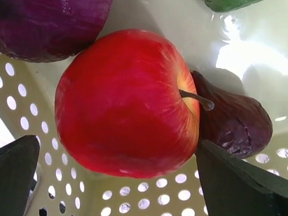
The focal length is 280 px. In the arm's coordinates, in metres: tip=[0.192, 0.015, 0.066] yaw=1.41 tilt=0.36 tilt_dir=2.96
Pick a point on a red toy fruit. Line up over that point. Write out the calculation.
Red toy fruit: pixel (125, 101)
Spot straight below the gripper: (114, 146)
Offset right in the picture ≈ 0.006 m
Offset up in the picture ≈ 0.034 m
Picture right, in the arm's axes = (cos(yaw), sin(yaw)) = (cos(1.41), sin(1.41)) = (0.160, 0.987)
Picture up, in the arm's axes = (-sin(yaw), cos(yaw)) = (-0.987, 0.160)
Move = offset right × picture right + offset up × picture up = 0.006 × (0.160, 0.987) + 0.034 × (-0.987, 0.160) = (-0.033, 0.011) m
Goal = tip + move = (0.192, 0.015) + (-0.033, 0.011) = (0.159, 0.026) m
Distance to move = √((-0.033)² + 0.011²) = 0.035 m
Lined up before the move (within 0.02 m)? 0.035 ≥ 0.02, so no
